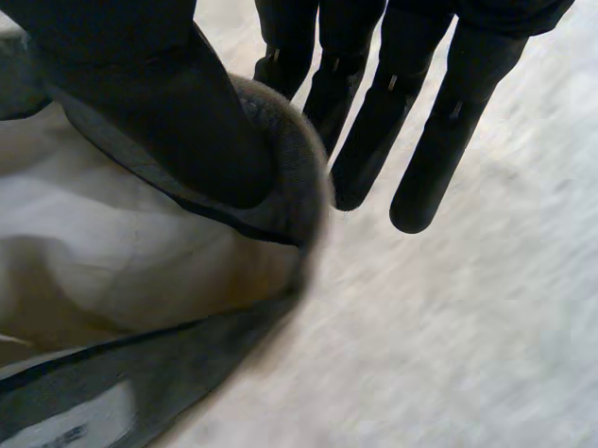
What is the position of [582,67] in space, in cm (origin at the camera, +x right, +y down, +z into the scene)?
(38.3, -21.2, 50.1)

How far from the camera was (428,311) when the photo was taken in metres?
0.464

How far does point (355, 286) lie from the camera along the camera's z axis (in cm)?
48.1

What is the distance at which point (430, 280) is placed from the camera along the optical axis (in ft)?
1.548

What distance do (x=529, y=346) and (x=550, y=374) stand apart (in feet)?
0.119

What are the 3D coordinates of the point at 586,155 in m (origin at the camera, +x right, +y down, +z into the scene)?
(0.370, -0.089, 0.478)

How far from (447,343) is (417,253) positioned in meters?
0.115

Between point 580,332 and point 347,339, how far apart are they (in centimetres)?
27.3

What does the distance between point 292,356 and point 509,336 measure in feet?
0.867

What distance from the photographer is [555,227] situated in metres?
0.465

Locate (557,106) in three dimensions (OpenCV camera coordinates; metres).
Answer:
(0.347, -0.158, 0.496)

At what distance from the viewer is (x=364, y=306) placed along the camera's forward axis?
0.474m

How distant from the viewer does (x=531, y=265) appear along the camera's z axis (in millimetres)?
460

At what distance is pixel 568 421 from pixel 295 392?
1.022ft

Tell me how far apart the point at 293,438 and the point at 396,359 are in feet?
0.511

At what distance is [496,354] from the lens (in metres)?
0.445

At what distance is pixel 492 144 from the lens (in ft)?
1.633

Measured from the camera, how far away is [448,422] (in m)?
0.435
